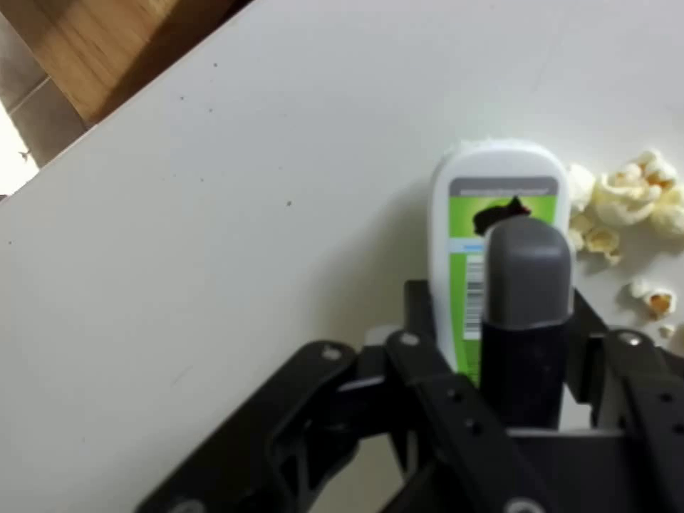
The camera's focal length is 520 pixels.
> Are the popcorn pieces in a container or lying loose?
The popcorn pieces are lying loose on the white surface.
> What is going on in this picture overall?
A black robotic gripper is positioned over a white surface, around a white object with a printed label. Some pieces of popcorn lie nearby, and a wooden surface and floor tiles show in the upper left corner.
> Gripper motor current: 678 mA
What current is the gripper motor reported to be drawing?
The gripper motor is drawing 678 mA.
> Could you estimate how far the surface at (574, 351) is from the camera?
0.134 metres
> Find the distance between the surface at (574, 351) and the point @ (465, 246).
0.042 metres
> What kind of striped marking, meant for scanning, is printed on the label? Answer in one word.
Barcode
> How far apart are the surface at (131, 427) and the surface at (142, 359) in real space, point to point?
0.042 metres
